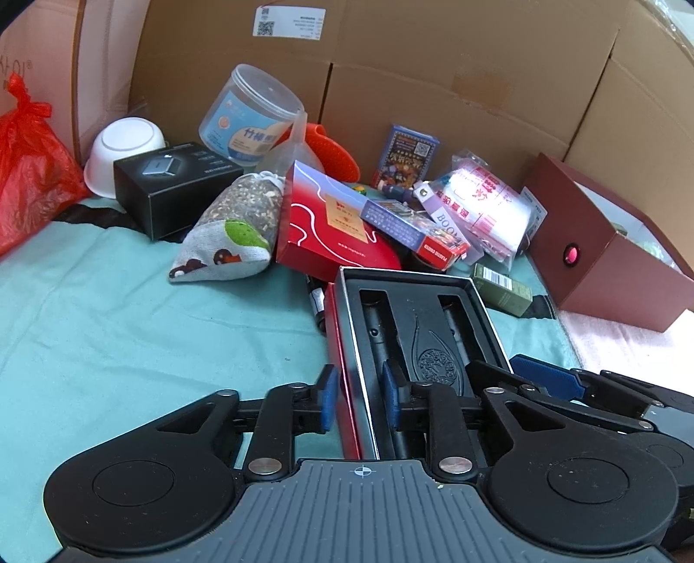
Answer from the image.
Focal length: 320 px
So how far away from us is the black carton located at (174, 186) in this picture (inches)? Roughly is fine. 9 in.
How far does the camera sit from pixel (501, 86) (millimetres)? 308 mm.
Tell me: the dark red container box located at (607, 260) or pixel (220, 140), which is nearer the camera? The dark red container box located at (607, 260).
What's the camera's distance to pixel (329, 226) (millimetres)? 238 mm.
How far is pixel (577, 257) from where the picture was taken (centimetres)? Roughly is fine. 27 cm.
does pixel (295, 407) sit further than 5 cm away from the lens Yes.
